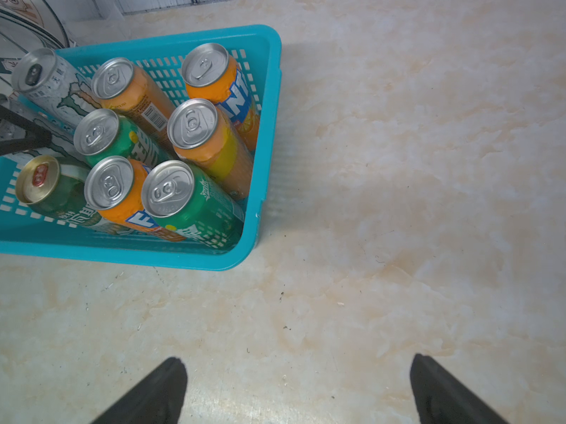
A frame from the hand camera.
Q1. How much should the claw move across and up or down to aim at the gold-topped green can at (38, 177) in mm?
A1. left by 280, up by 17

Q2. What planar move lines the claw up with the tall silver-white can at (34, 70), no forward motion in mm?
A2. left by 282, up by 112

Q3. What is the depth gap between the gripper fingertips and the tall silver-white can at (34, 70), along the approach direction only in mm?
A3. 227

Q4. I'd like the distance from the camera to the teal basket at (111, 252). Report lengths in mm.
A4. 228

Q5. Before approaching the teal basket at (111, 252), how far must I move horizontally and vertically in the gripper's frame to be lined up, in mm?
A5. left by 182, down by 37

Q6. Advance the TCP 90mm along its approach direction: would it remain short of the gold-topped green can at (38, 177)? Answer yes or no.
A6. yes

